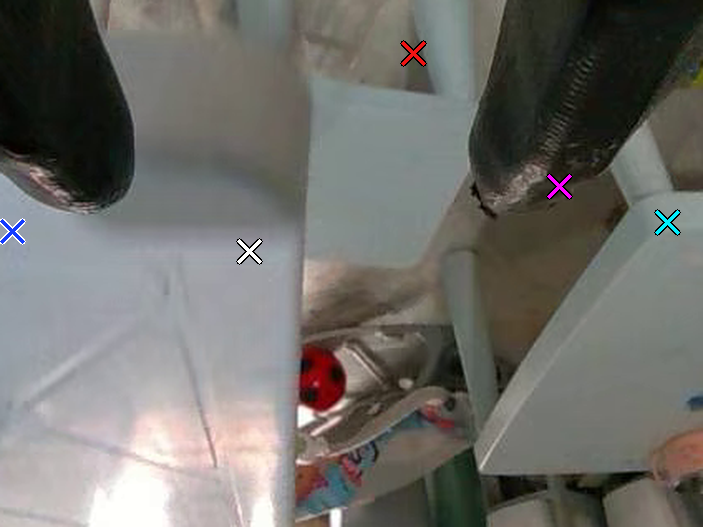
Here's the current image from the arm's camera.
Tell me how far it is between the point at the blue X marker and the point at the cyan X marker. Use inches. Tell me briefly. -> ~22.8 in
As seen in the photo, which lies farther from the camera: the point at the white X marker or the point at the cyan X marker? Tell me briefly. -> I'd go with the point at the cyan X marker.
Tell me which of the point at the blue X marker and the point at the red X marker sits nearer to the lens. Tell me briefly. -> That would be the point at the blue X marker.
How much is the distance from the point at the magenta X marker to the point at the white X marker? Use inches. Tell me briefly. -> That's roughly 3.6 in.
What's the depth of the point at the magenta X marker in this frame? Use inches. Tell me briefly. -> Somewhere near 3.5 in.
